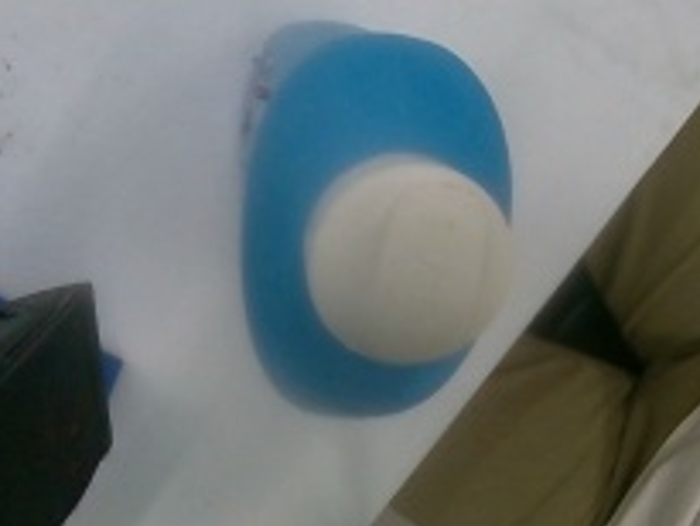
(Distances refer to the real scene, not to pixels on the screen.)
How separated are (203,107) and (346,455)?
0.175 metres

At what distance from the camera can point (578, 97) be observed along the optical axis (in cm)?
31.0

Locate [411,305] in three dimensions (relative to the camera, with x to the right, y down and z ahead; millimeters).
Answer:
(10, 7, 115)

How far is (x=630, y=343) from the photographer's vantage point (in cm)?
54.5

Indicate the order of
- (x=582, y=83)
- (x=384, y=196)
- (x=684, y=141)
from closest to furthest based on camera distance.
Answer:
(x=384, y=196)
(x=582, y=83)
(x=684, y=141)

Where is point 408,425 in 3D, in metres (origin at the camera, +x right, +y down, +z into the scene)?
(0.028, 0.077, 0.351)

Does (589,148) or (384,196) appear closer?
(384,196)

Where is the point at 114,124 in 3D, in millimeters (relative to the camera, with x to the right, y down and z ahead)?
(-92, -54, 291)

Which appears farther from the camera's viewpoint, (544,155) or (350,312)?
(544,155)

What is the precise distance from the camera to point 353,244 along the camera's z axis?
112mm

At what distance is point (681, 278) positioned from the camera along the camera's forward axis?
19.14 inches

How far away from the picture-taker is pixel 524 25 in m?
0.297

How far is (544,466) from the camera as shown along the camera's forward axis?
0.505 metres

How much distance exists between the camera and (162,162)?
0.977 ft

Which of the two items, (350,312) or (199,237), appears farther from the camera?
(199,237)

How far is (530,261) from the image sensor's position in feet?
1.088

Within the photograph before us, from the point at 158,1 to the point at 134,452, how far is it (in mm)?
196

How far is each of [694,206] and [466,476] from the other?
0.771ft

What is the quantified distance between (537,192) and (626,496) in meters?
0.267

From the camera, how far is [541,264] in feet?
1.090

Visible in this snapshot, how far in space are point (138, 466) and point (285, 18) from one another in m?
0.209

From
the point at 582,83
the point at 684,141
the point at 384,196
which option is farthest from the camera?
the point at 684,141

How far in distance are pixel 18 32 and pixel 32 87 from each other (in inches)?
0.79
